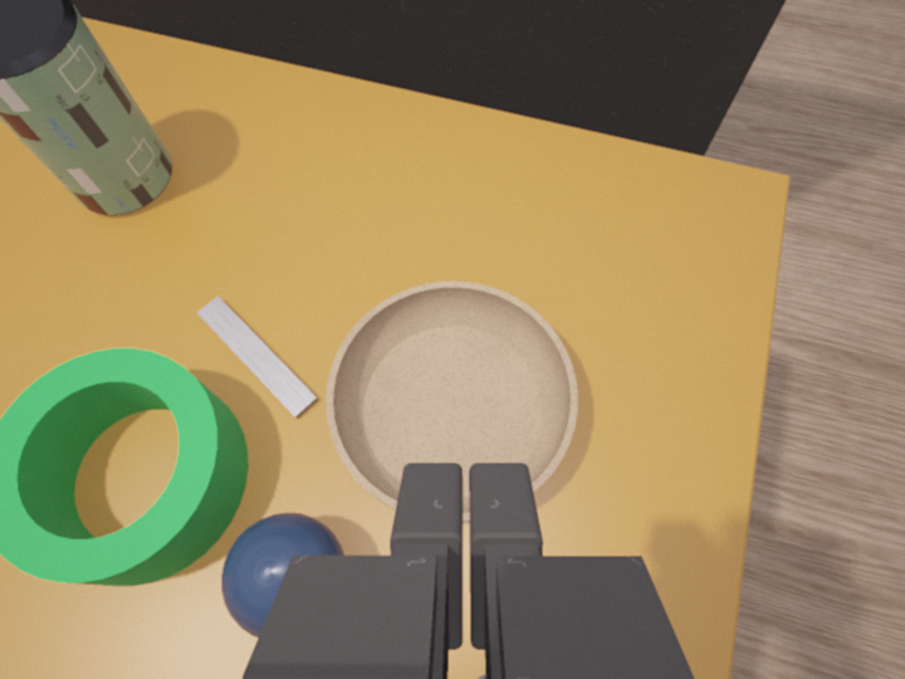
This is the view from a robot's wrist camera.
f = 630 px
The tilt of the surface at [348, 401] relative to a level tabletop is 58 degrees.
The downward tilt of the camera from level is 67 degrees.
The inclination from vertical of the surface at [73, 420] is 0 degrees.
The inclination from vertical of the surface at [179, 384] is 90 degrees.
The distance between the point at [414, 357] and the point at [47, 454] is 195 millimetres.
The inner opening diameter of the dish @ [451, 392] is 123 millimetres.
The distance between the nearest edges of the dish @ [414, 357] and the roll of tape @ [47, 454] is 51 millimetres.
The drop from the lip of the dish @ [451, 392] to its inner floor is 26 millimetres.
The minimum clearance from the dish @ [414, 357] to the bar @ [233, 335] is 19 millimetres.
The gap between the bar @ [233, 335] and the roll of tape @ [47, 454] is 23 millimetres.
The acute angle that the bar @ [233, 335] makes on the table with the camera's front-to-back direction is 43 degrees.
